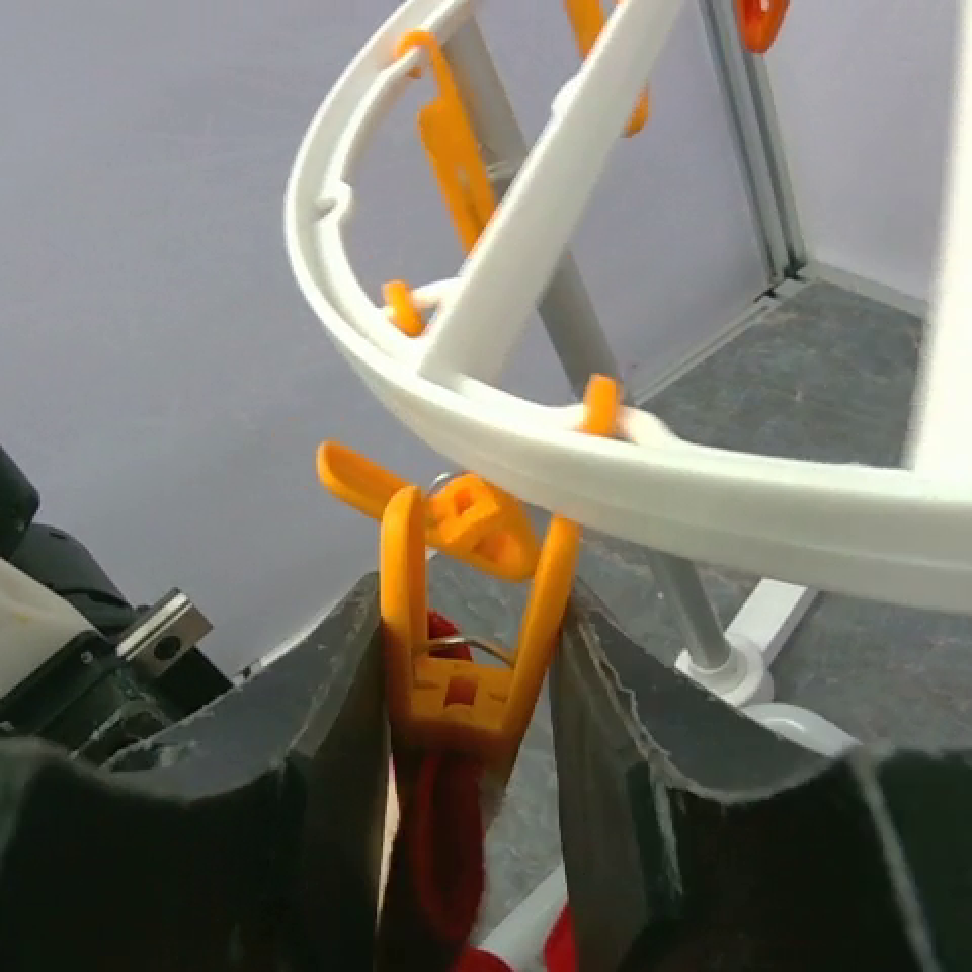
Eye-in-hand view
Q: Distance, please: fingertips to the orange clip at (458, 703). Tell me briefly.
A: From the end effector fingertips to the orange clip at (458, 703) it is 3.0 centimetres.
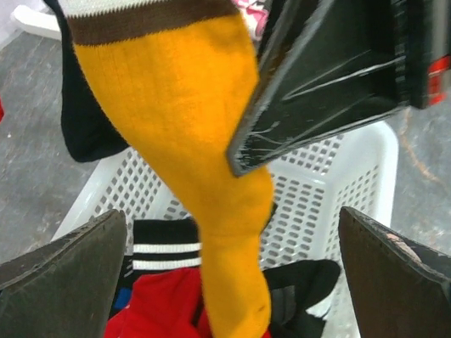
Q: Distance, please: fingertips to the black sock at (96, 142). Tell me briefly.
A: From the end effector fingertips to the black sock at (96, 142) it is 19.2 centimetres.
